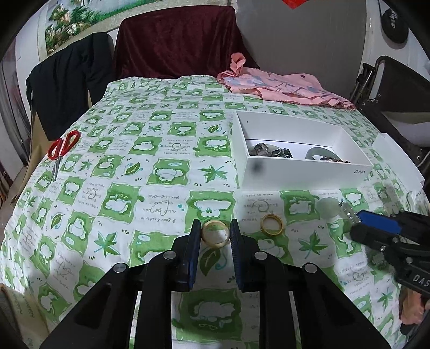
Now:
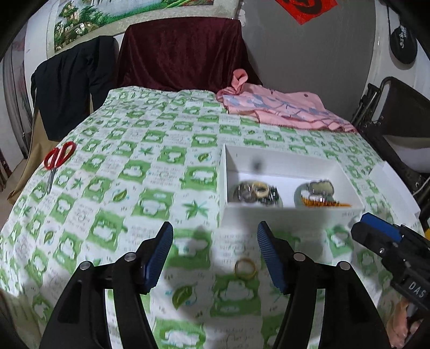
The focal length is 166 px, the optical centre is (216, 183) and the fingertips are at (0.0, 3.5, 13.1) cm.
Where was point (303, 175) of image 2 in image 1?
[311, 142]
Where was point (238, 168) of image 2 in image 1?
[249, 135]
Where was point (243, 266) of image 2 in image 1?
[269, 223]
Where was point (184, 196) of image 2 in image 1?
[200, 162]
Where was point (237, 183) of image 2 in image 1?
[252, 147]
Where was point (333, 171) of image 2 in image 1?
[340, 135]
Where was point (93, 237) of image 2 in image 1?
[106, 212]
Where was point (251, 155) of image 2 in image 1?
[262, 121]
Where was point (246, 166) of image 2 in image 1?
[257, 132]
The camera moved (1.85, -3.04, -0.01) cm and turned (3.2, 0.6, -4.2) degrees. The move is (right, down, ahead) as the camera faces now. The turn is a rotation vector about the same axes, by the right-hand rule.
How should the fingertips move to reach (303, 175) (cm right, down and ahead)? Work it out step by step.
Match in image 1: (311, 142)
Lens distortion: too large to triangulate
Depth by eye ≈ 23.1 cm
Right of the camera ≈ 13.5 cm
Down from the camera ≈ -1.2 cm
From the fingertips = (right, down, depth) - fingertips = (13.5, -1.2, 23.1) - (0.0, 3.5, 13.1) = (13.5, -4.7, 10.0) cm
Would the fingertips close on that exact spot? no
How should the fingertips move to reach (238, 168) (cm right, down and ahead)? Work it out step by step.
Match in image 1: (249, 135)
Lens distortion: too large to triangulate
Depth by eye ≈ 22.7 cm
Right of the camera = (x - centre x) · depth / focal length = (238 - 216) · 22.7 / 166 = 3.0 cm
Down from the camera = (y - centre y) · depth / focal length = (168 - 183) · 22.7 / 166 = -2.1 cm
From the fingertips = (right, down, depth) - fingertips = (3.0, -2.1, 22.7) - (0.0, 3.5, 13.1) = (3.0, -5.6, 9.6) cm
Would the fingertips close on that exact spot? no
